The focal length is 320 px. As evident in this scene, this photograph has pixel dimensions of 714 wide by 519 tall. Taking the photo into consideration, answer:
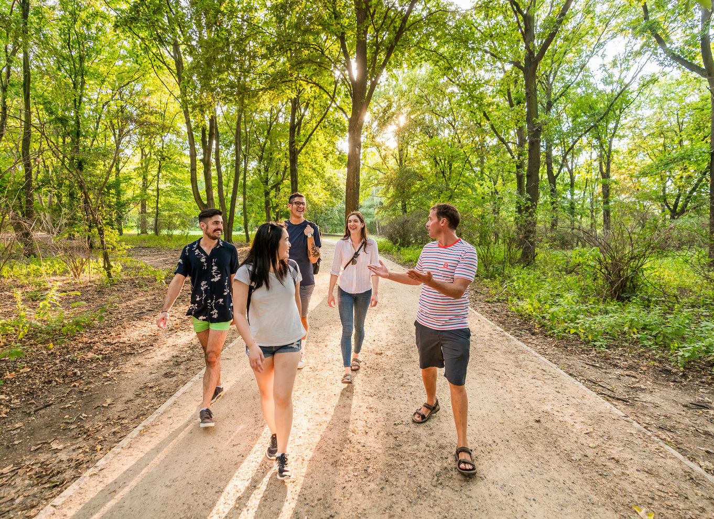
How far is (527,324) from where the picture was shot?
6844mm

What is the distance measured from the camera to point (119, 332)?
611 centimetres

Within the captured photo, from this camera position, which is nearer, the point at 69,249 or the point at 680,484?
the point at 680,484

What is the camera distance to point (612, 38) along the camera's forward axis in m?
14.9

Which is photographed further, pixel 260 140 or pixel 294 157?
pixel 260 140

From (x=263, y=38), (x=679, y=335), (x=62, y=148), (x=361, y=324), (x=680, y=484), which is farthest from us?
(x=263, y=38)

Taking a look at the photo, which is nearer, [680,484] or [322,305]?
[680,484]

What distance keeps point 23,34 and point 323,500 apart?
10878 mm

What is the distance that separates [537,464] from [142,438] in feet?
12.8

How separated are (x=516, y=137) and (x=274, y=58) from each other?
13.7m

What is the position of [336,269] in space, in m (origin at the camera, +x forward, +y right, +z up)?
(4.48, -0.29, -0.14)

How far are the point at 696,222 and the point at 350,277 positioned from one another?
360 inches

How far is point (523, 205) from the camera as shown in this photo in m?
10.4

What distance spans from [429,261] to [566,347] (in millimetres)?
4143

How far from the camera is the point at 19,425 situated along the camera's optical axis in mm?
3604

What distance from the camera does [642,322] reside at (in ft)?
19.2

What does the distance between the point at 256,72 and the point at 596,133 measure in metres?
18.3

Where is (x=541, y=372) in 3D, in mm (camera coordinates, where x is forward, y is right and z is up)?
(4746, 2728, -1668)

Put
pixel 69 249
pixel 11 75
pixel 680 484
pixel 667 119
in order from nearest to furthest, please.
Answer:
1. pixel 680 484
2. pixel 69 249
3. pixel 11 75
4. pixel 667 119

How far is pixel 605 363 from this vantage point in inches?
199

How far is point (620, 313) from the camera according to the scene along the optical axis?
6352 millimetres

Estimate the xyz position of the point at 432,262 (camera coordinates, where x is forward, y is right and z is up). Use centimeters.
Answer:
(319, 75, -3)

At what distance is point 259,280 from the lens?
279cm
